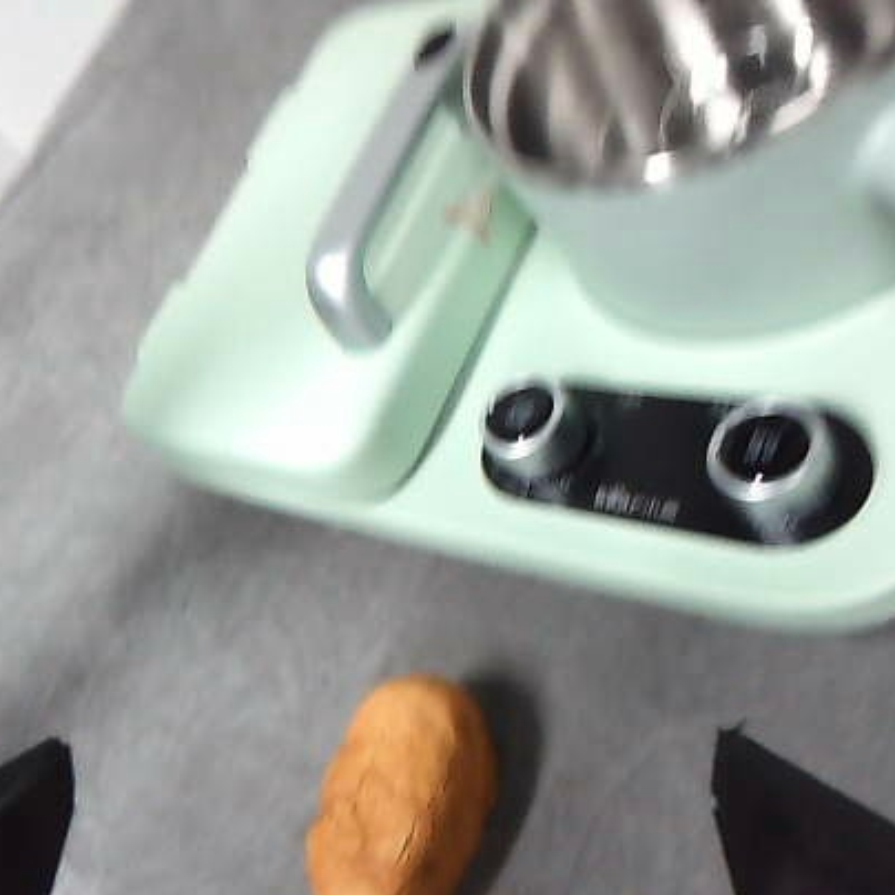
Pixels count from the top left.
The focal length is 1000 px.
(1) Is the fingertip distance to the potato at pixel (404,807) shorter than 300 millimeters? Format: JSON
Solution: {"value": true}
